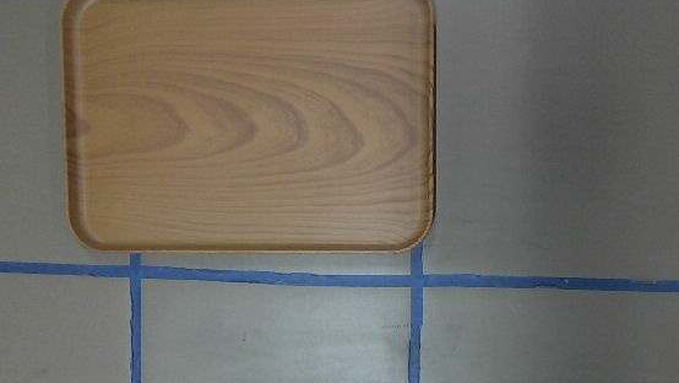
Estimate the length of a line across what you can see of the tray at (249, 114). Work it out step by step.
Physical size ≈ 30.9 cm
Edge pixels: (65, 114), (432, 114)
Size in the image = 432 - 65 = 367 px
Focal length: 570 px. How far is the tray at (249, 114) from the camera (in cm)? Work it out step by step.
Depth = focal length × physical size / size in the image = 570 × 30.9 / 367 = 48.0 cm
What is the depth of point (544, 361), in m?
0.475
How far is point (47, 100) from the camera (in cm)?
48.3
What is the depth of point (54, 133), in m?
0.484
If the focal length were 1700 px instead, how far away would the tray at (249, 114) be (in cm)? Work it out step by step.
Depth = focal length × physical size / size in the image = 1700 × 30.9 / 367 = 143.1 cm
